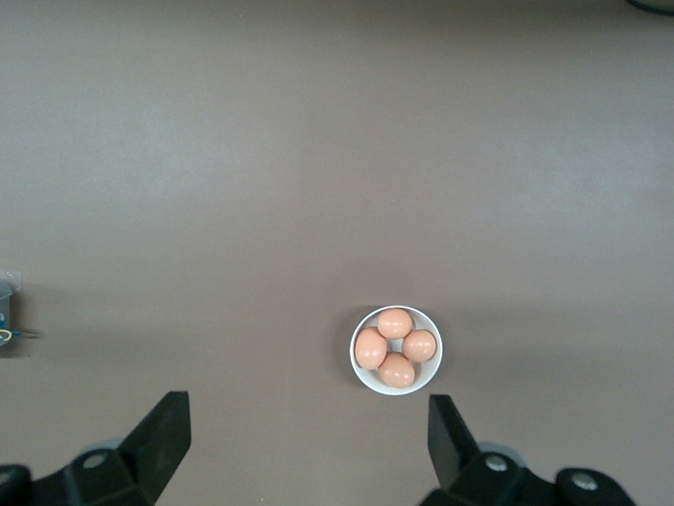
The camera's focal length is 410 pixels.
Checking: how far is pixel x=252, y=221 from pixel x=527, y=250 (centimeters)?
37.6 centimeters
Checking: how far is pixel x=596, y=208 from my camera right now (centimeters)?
55.0 centimeters
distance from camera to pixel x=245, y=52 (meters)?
0.524 meters
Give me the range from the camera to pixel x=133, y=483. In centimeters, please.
10.6 centimeters
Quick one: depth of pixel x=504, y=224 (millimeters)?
551 millimeters
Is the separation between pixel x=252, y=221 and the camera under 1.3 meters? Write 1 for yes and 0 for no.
1
